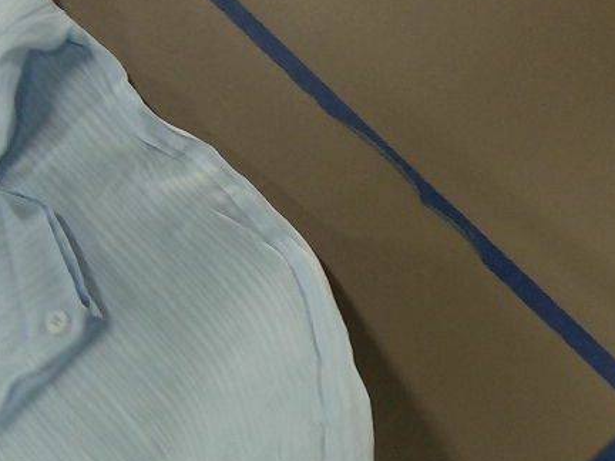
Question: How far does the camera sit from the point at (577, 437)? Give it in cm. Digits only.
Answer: 28.7

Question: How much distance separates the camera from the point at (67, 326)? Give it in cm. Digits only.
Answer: 35.2

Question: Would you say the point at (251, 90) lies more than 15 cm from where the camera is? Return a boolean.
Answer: True

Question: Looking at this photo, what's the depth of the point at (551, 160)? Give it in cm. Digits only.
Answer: 30.0

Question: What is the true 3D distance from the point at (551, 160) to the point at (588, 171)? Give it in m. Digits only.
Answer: 0.017

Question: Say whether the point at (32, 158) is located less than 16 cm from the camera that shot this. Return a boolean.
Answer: False

